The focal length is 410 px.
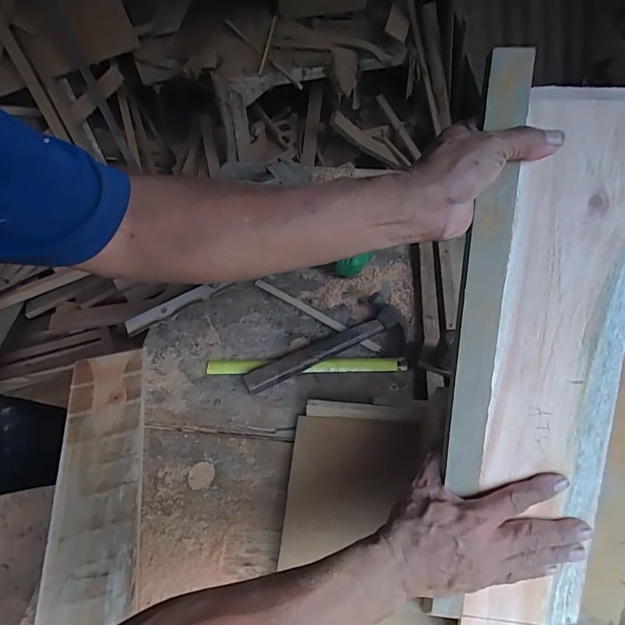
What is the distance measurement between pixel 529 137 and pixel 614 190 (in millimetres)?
80

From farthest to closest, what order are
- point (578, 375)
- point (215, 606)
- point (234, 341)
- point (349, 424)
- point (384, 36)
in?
point (384, 36), point (234, 341), point (349, 424), point (578, 375), point (215, 606)

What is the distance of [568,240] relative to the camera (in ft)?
1.067

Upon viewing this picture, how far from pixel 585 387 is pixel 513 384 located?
5.7cm

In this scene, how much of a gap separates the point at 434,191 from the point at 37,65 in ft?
7.208

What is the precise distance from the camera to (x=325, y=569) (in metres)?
0.317

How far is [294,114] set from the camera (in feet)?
7.194

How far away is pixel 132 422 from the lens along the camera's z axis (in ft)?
1.845

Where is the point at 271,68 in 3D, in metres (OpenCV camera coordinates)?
(-0.182, -1.082, 1.822)

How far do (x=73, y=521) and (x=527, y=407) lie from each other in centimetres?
51.9

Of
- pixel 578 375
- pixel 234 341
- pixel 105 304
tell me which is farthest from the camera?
pixel 105 304

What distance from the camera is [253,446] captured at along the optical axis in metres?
0.554

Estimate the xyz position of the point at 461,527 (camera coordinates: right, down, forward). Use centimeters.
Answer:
(12.2, 17.6, 33.6)

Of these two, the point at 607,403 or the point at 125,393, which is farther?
the point at 125,393

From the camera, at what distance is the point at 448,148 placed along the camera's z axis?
0.957 ft

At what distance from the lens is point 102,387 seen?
60.1cm

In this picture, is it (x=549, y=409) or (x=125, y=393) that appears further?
(x=125, y=393)

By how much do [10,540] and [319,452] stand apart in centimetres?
113.0

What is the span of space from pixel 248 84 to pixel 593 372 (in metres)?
1.856

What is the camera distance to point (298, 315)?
68.4 cm

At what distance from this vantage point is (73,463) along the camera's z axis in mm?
535

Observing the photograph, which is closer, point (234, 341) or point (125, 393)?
point (125, 393)

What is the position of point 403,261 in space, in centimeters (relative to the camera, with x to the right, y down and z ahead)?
(16.6, -9.4, 74.7)
